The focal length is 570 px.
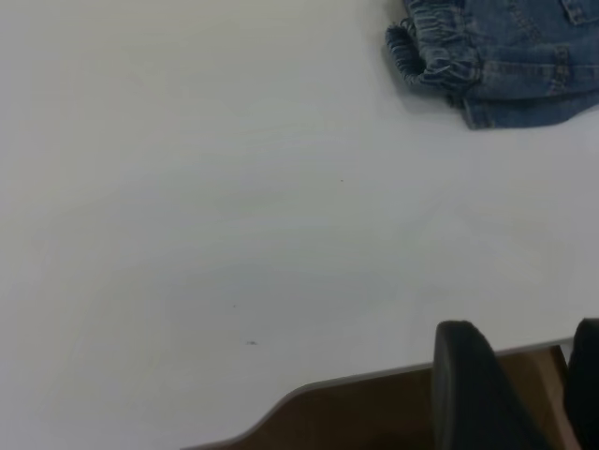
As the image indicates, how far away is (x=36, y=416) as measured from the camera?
1.365 ft

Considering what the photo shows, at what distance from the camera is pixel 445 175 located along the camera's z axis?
521 millimetres

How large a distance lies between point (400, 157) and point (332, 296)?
6.01 inches

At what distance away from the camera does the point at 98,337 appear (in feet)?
1.464

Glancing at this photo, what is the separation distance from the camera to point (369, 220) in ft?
1.634

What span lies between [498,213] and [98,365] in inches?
13.73

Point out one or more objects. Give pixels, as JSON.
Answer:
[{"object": "pants", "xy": [509, 57]}]

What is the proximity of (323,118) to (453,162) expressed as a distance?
129mm

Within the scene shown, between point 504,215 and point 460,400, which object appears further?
point 504,215

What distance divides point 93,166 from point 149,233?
0.294ft

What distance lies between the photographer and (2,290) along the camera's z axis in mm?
464

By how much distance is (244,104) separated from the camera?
0.557 m

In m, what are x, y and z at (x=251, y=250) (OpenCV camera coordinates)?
(-0.046, 0.016, 0.483)

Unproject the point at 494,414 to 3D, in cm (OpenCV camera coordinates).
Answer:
(2.9, 2.8, 9.0)

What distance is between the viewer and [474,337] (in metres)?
0.118

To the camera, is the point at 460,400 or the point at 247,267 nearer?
the point at 460,400

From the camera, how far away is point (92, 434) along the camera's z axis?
41.0 cm
